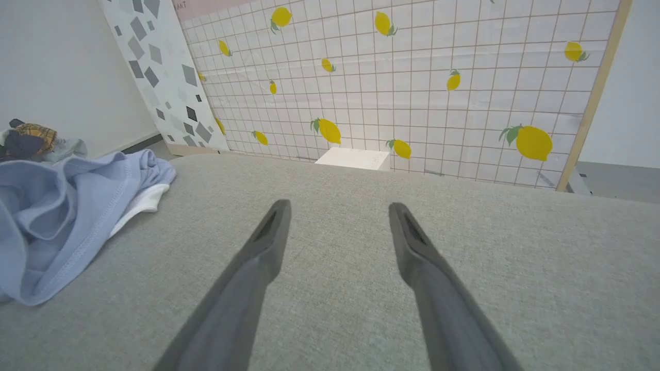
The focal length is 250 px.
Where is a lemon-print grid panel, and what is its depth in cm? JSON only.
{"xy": [413, 78], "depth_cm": 68.6}
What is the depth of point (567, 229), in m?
0.192
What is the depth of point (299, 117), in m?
0.934
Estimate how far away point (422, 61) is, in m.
0.655
